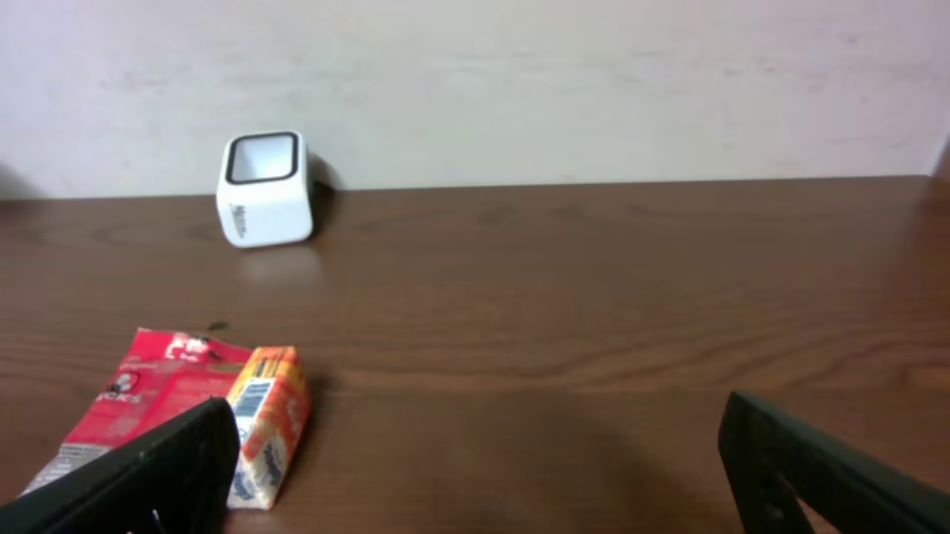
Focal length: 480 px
Measured along the approach axis, the fingertips are short of the barcode by 13.0 centimetres.
With respect to the fingers, the barcode is located on the left.
